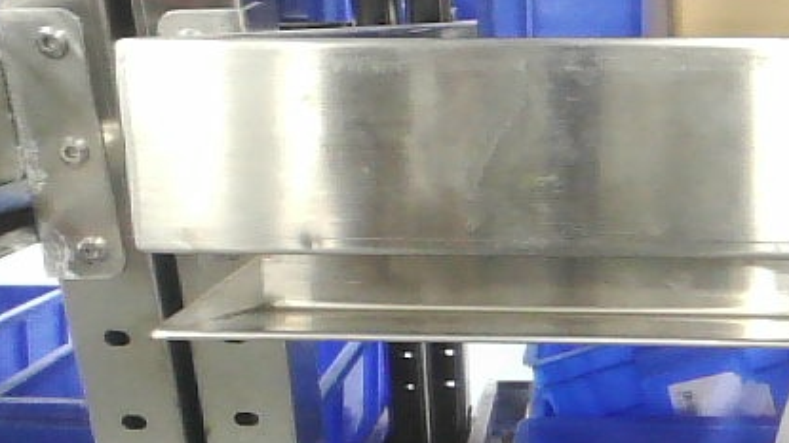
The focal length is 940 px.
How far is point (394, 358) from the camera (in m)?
1.25
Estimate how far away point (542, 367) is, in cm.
96.0
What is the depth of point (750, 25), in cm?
32.7
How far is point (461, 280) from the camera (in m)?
0.34
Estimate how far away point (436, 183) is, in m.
0.30
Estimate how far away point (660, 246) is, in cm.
30.1
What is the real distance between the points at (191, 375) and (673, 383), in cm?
55.8
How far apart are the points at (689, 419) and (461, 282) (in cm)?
64.5
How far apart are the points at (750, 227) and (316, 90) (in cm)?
14.4
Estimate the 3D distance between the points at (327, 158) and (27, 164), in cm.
21.8
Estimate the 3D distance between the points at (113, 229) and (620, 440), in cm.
57.7
